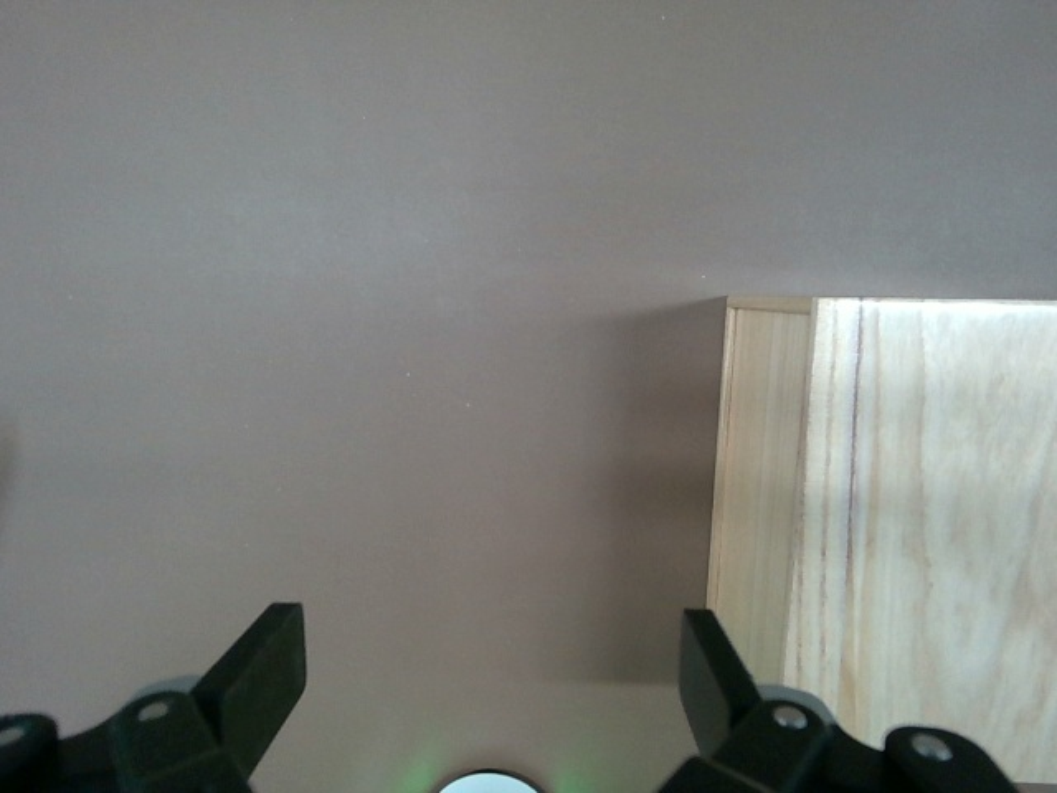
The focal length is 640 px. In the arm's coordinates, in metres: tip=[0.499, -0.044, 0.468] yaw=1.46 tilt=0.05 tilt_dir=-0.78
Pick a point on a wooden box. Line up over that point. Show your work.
Wooden box: pixel (882, 565)
Going straight down, the gripper lands at: (537, 406)
Gap right in the picture ≈ 0.239 m
Gap up in the picture ≈ -0.085 m
Picture right, in the arm's axes = (cos(yaw), sin(yaw)) = (cos(1.46), sin(1.46)) = (0.111, 0.994)
Picture up, in the arm's axes = (-sin(yaw), cos(yaw)) = (-0.994, 0.111)
Move = gap right × picture right + gap up × picture up = 0.239 × (0.111, 0.994) + (-0.085) × (-0.994, 0.111) = (0.111, 0.228) m
Target = tip + move = (0.499, -0.044) + (0.111, 0.228) = (0.610, 0.184) m
Distance to move = √(0.111² + 0.228²) = 0.254 m
Lined up before the move (within 0.02 m)? 0.254 ≥ 0.02, so no
